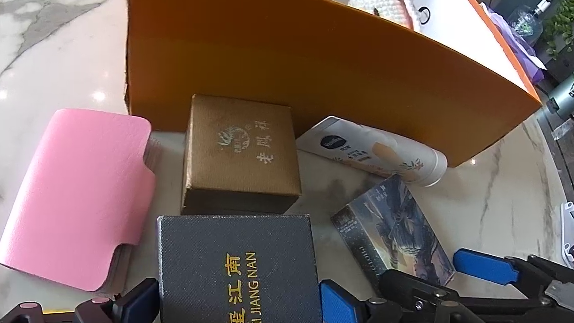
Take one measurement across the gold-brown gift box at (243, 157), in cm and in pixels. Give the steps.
Real size ≈ 5.8 cm
Endpoints: (184, 153), (298, 162)
Apparent size = sqrt((298 - 184)^2 + (162 - 153)^2) = 114 px
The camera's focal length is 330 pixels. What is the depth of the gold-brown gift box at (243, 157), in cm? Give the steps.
Distance = focal length * real size / apparent size = 330 * 5.8 / 114 = 16.8 cm
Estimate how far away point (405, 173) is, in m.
0.208
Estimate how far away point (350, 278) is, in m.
0.201
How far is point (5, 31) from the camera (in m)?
0.209
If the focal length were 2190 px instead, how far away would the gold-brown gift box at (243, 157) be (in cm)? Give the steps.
Distance = focal length * real size / apparent size = 2190 * 5.8 / 114 = 111.4 cm
